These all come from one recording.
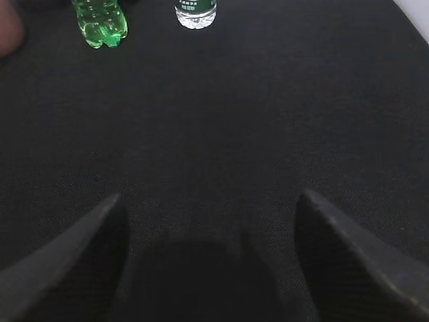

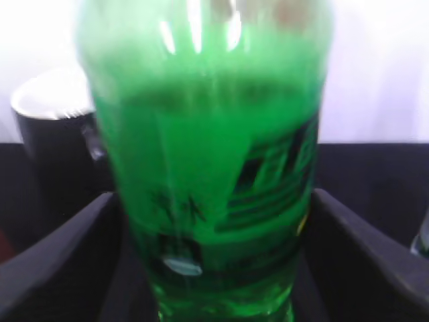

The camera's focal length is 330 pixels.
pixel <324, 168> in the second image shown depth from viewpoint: 0.341 metres.
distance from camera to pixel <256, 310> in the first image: 0.235 metres.
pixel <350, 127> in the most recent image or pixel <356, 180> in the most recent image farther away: Pixel <350, 127> in the most recent image.
